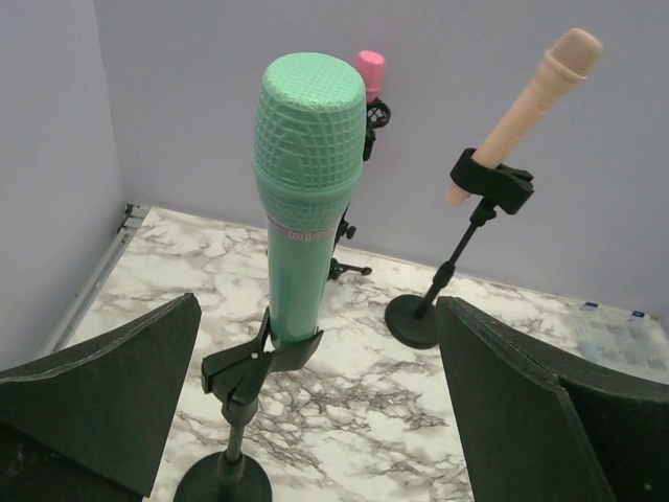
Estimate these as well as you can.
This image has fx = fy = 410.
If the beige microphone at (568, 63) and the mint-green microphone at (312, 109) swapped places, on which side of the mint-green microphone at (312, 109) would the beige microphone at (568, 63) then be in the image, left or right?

Left.

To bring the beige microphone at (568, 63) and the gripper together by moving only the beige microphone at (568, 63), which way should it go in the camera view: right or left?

Left.

